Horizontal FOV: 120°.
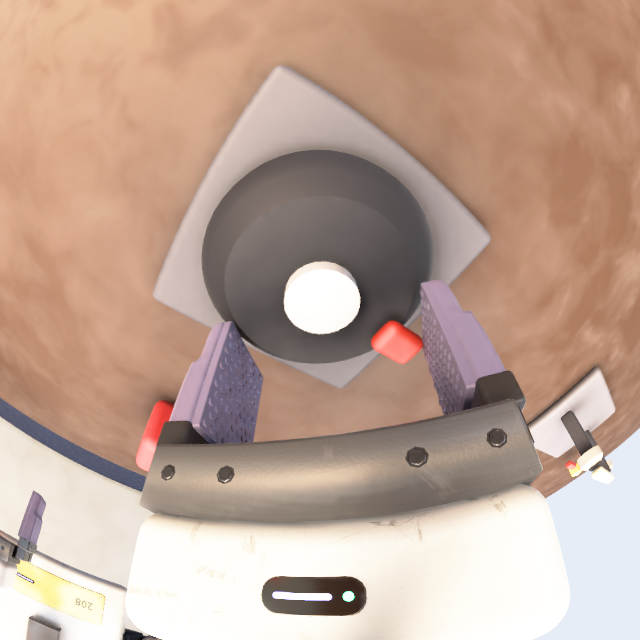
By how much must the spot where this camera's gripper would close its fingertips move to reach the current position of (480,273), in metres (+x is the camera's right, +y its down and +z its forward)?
(0.086, -0.033, 0.026)

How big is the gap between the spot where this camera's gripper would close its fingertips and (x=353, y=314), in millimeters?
20

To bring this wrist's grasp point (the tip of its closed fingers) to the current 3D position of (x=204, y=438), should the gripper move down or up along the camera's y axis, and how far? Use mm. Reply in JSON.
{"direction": "down", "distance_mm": 32}

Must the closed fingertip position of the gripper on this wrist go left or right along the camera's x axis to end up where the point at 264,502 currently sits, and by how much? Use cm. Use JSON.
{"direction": "left", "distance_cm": 1.7}

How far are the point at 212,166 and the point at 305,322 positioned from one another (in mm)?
76

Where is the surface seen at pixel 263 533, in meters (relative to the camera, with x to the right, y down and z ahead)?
(-0.011, 0.043, 0.050)

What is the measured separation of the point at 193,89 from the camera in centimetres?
9.6

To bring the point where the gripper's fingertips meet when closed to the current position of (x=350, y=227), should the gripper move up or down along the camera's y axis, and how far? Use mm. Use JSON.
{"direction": "up", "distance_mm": 39}

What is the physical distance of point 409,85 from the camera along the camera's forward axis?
0.329 feet

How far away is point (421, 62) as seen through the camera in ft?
0.306

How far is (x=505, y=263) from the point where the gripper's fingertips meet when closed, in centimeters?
11.2

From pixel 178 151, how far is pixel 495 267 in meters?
0.176

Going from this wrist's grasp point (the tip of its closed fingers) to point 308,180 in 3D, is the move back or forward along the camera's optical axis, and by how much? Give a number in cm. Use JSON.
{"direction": "back", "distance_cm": 3.4}

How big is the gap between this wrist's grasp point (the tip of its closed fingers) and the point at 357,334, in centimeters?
1.1

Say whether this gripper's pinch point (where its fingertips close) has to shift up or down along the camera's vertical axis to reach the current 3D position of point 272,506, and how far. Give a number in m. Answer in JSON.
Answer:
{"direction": "down", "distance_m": 0.032}

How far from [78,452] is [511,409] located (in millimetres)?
3140

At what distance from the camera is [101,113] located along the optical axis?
0.309 ft

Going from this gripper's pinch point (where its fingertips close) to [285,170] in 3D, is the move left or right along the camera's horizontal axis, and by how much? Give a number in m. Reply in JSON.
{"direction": "left", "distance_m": 0.018}

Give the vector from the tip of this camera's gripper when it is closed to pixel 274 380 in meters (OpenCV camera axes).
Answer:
(-0.036, 0.033, 0.067)

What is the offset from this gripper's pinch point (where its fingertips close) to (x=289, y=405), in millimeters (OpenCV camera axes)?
(-28, 55, 84)
